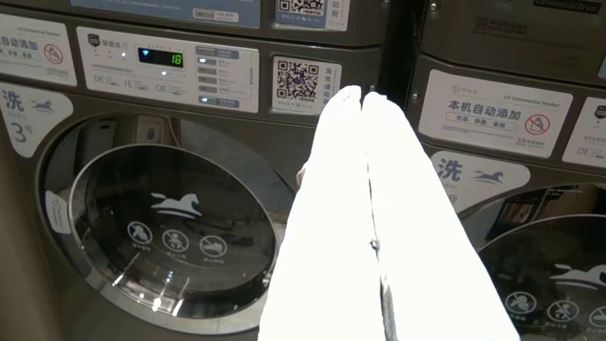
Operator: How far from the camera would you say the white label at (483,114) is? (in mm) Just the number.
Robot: 680
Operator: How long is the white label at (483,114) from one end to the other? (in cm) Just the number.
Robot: 19.0
